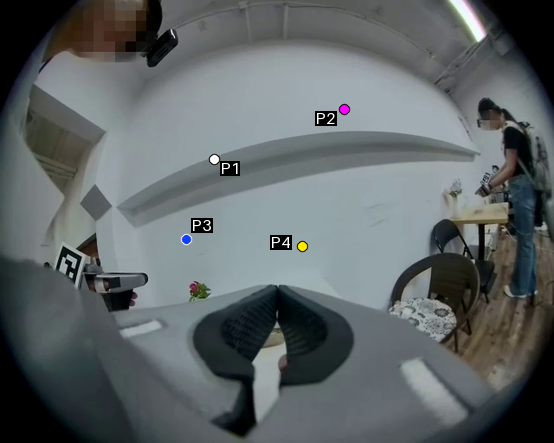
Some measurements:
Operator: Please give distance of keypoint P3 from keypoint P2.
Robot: about 123.6 cm
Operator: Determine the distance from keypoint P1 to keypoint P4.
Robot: about 63.7 cm
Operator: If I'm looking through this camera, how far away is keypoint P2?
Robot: about 58.7 cm
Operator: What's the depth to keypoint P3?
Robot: about 69.4 cm
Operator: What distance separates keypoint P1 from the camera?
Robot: about 57.2 cm
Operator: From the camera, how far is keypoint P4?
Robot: about 69.1 cm
